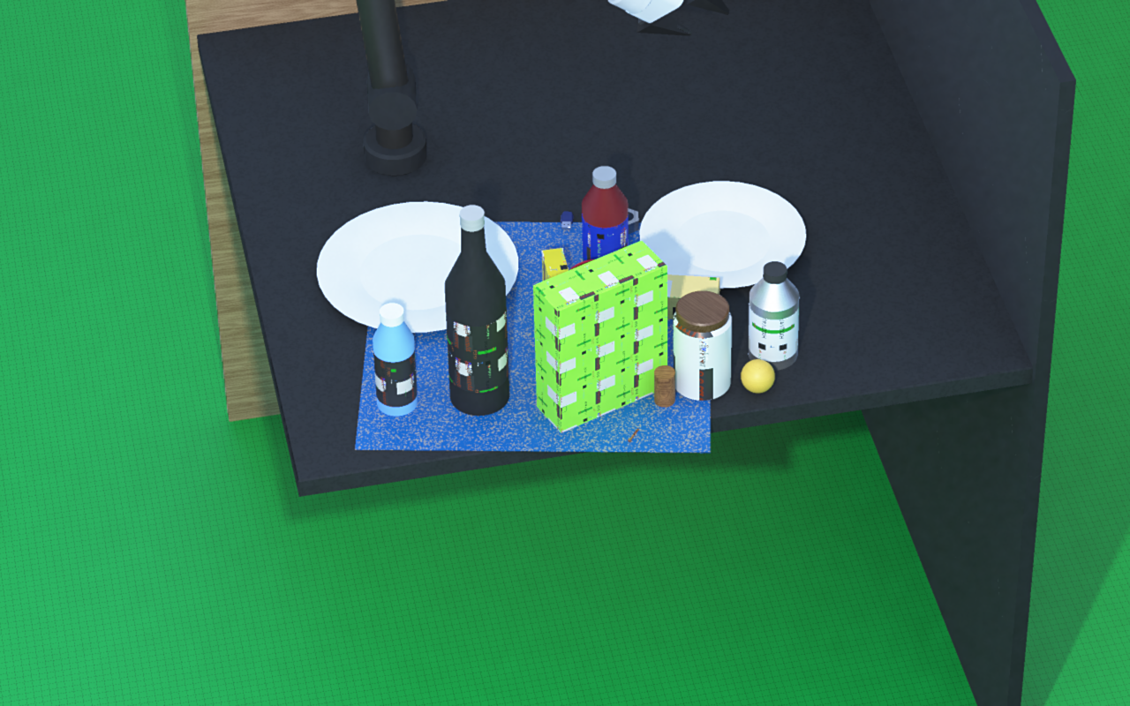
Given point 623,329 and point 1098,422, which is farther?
point 1098,422

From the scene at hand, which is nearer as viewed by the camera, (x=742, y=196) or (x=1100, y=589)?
(x=742, y=196)

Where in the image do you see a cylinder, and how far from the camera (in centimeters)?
(664, 386), 485.7 centimeters

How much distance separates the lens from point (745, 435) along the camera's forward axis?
593.5cm

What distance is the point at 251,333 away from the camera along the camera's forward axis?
5870mm

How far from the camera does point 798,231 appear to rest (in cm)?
511.1

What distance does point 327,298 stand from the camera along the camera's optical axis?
5028mm

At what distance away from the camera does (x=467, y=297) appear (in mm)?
4750

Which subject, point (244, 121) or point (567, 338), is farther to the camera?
point (244, 121)

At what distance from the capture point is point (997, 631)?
532.3cm

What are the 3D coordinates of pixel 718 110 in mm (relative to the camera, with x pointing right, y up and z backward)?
(211, 334, -5333)

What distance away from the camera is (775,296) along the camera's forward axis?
4.862 m

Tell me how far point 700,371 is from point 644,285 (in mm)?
150

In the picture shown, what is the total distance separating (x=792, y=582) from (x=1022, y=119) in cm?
112.0

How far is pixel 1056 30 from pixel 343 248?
6.548ft

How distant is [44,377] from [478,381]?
1416mm

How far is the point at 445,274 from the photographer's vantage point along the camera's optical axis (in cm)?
507.5

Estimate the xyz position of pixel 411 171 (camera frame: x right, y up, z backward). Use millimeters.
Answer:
(-208, 246, -5237)
